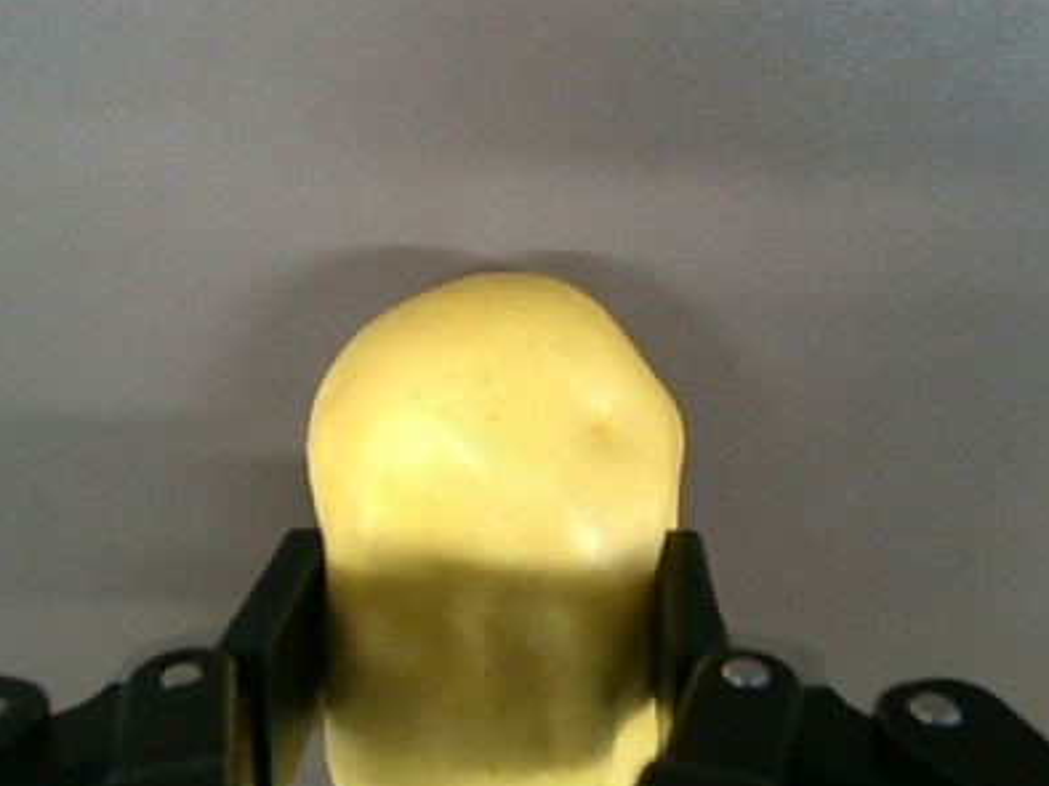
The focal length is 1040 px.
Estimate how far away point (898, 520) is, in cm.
18.4
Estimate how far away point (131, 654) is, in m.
0.179
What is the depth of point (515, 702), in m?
0.140
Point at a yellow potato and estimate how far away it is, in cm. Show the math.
Position in the image: (499, 440)
Edges: (328, 571), (653, 571)
Size in pixels = 653 − 328 = 325 px
Physical size ≈ 4.6 cm
Depth = focal length × physical size / size in pixels = 1040 × 4.6 / 325 = 14.7 cm
